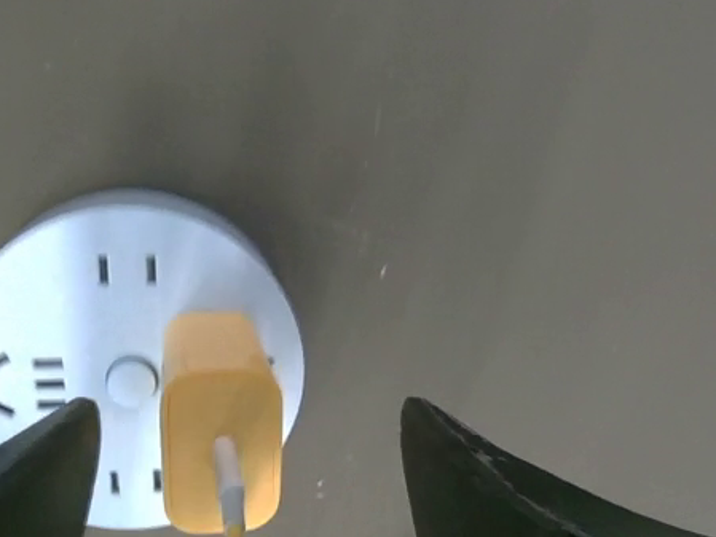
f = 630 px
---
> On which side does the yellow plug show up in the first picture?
left
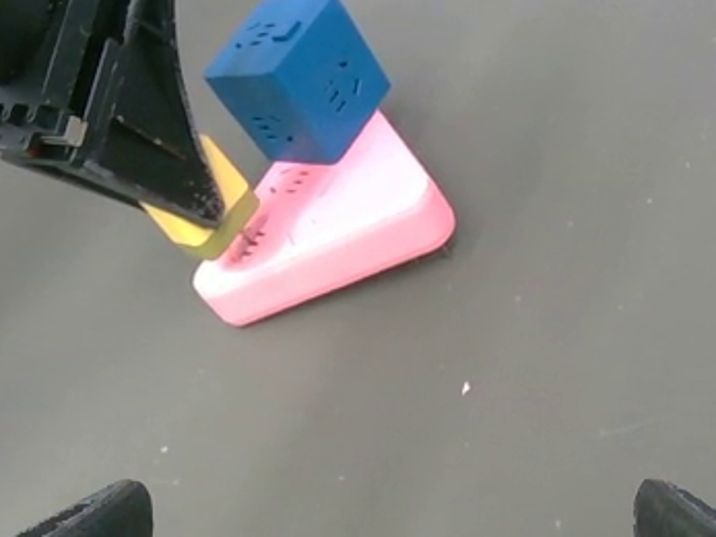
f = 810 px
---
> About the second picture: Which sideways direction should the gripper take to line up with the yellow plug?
left
